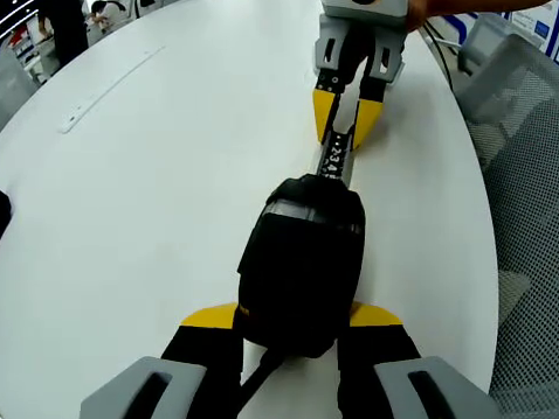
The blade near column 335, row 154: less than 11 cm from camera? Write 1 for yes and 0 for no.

0

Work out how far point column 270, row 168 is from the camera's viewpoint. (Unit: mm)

It's roughly 217 mm from the lens.

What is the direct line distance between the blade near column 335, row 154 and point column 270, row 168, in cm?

The distance is about 6 cm.

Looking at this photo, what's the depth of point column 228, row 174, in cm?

Its depth is about 22 cm.

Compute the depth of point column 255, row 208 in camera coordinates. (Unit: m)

0.20 m.

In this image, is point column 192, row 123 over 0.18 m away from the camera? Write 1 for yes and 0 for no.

1

